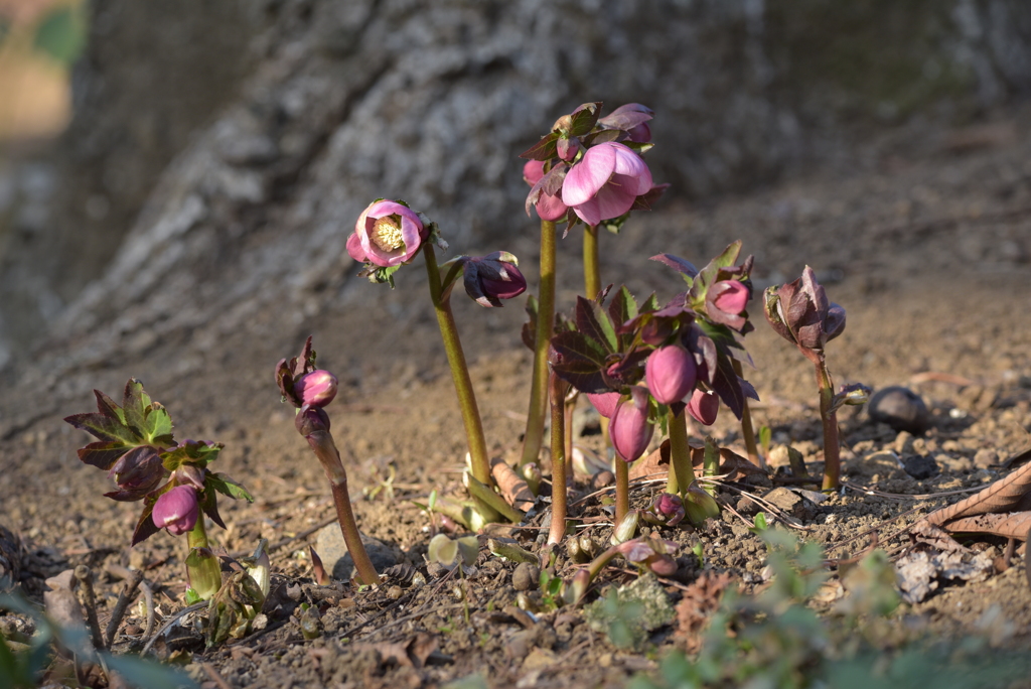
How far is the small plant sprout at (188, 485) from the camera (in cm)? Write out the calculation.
Opposite edges: (95, 390), (208, 598)
Real span ~ 13.9 cm
Span in the image = sqrt((208 - 95)**2 + (598 - 390)**2) = 237 px
Focal length ~ 3910 px
Distance from the camera = focal length * real span / span in the image = 3910 * 13.9 / 237 = 229.3 cm
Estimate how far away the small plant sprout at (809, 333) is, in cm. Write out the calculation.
Opposite edges: (769, 286), (835, 489)
Real span ~ 12.5 cm
Span in the image = sqrt((835 - 769)**2 + (489 - 286)**2) = 213 px
Distance from the camera = focal length * real span / span in the image = 3910 * 12.5 / 213 = 229.5 cm
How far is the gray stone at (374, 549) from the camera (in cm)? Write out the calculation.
Opposite edges: (318, 534), (395, 564)
Real span ~ 5.0 cm
Span in the image = sqrt((395 - 318)**2 + (564 - 534)**2) = 83 px
Distance from the camera = focal length * real span / span in the image = 3910 * 5.0 / 83 = 235.5 cm
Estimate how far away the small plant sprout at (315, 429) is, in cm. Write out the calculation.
Opposite edges: (284, 358), (379, 583)
Real span ~ 14.2 cm
Span in the image = sqrt((379 - 284)**2 + (583 - 358)**2) = 244 px
Distance from the camera = focal length * real span / span in the image = 3910 * 14.2 / 244 = 227.5 cm
